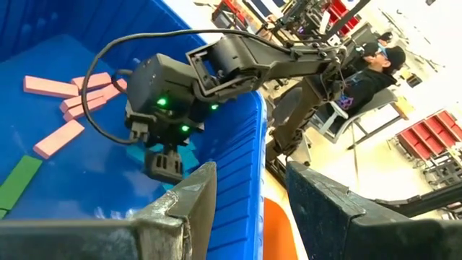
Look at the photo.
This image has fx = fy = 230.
Input: To tow the green block at [27, 162] toward the nearer side edge of the picture, do you pull it right?
Output: no
Input: Scanning the gripper left-to-right across the camera view, does it line up with the pink block at [50, 144] after or before crossing where it is now?
Output: before
Input: To keep clear of the pink block at [50, 144], which way should the gripper head, right or left, from the camera's view?
Output: right
